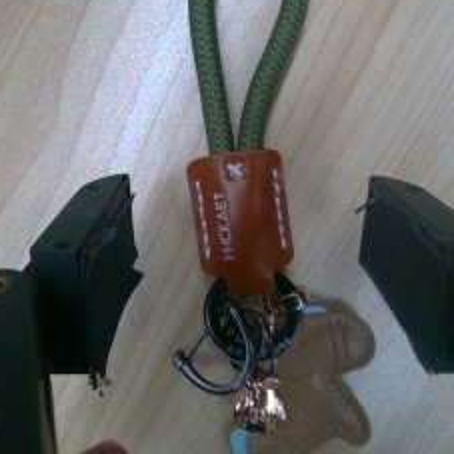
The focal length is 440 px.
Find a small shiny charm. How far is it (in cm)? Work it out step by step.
Location: (259, 409)
Edge pixels: (237, 404), (283, 404)
Apparent span = 283 - 237 = 46 px
Real span ≈ 1.4 cm
Distance = focal length · real span / apparent span = 440 · 1.4 / 46 = 13.4 cm
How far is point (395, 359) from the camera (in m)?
0.132
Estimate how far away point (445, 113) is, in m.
0.123
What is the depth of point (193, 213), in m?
0.128
